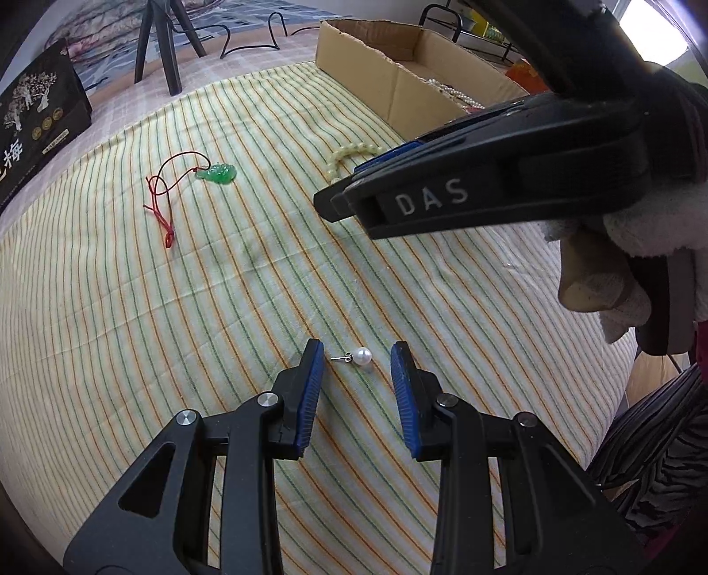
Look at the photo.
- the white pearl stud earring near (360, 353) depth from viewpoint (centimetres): 13
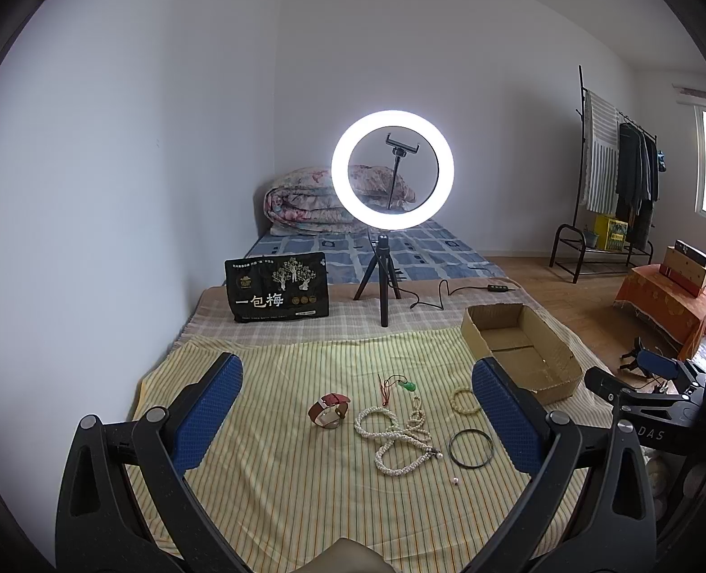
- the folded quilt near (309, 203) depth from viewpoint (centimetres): 126
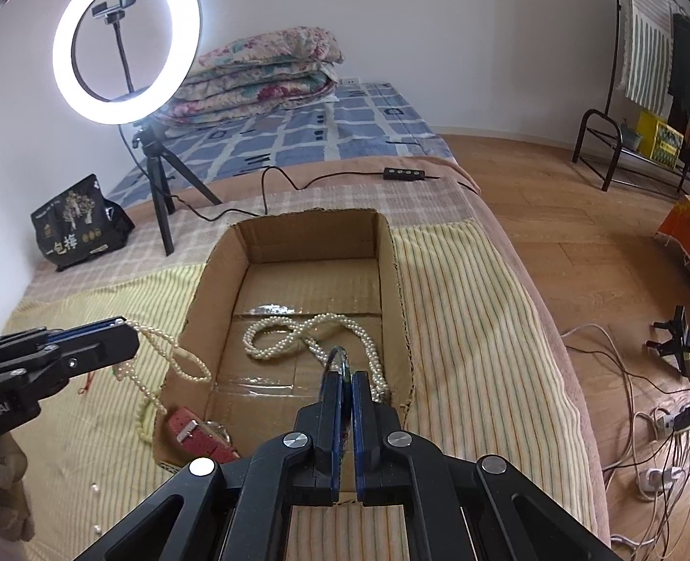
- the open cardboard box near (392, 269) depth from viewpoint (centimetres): 25
